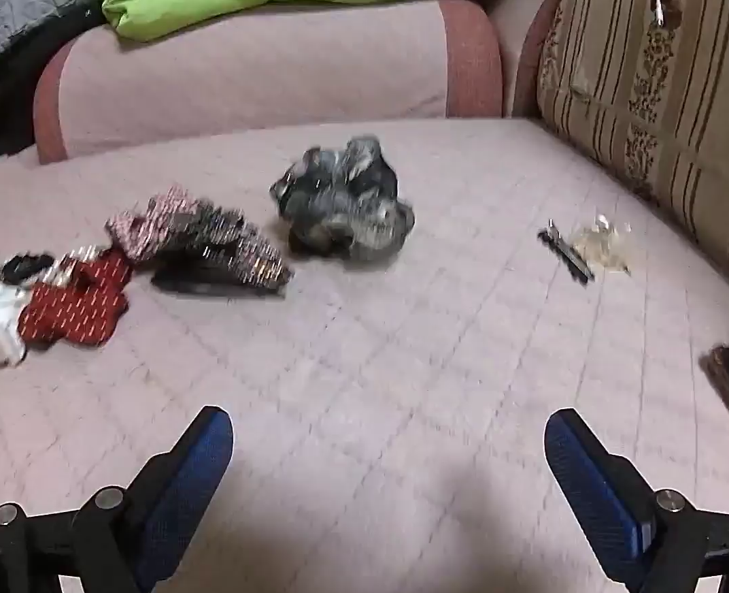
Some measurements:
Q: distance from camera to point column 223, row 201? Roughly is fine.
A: 35 cm.
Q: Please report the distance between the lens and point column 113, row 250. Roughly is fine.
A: 27 cm.
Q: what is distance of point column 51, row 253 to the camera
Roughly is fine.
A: 30 cm.
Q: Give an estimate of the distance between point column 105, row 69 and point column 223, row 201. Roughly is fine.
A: 40 cm.
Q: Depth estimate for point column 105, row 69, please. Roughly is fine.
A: 48 cm.
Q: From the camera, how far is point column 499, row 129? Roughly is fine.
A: 52 cm.
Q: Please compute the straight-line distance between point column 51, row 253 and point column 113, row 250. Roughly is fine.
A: 10 cm.
